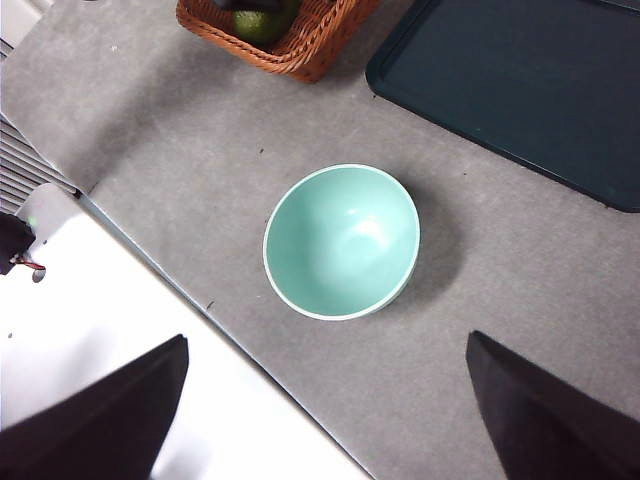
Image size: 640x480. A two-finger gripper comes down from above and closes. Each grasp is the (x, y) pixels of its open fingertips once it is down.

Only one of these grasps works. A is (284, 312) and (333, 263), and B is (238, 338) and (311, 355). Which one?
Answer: A

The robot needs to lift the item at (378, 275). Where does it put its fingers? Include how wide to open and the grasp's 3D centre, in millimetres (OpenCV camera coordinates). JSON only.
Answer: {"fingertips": [[258, 249], [341, 246]], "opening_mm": 75, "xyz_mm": [-24, 8, 371]}

